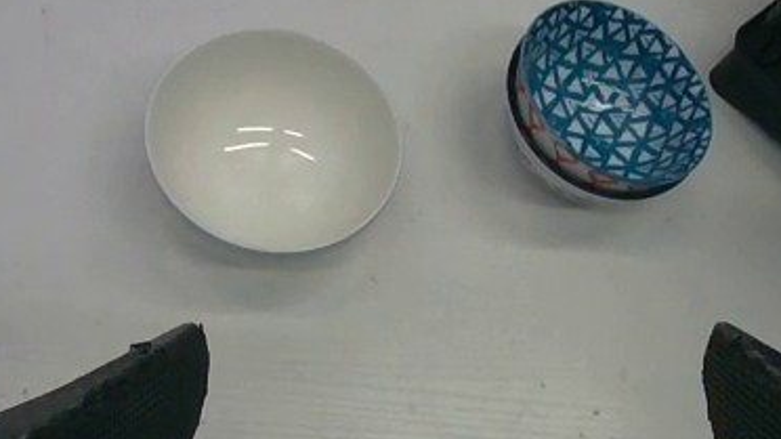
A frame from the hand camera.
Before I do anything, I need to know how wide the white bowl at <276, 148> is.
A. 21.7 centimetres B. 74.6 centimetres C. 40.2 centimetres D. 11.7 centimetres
D. 11.7 centimetres
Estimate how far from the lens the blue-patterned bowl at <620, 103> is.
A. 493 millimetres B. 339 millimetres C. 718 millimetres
A. 493 millimetres
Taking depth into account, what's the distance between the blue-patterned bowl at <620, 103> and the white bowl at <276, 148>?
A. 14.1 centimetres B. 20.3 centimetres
B. 20.3 centimetres
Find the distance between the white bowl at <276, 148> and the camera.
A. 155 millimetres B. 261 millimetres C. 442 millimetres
C. 442 millimetres
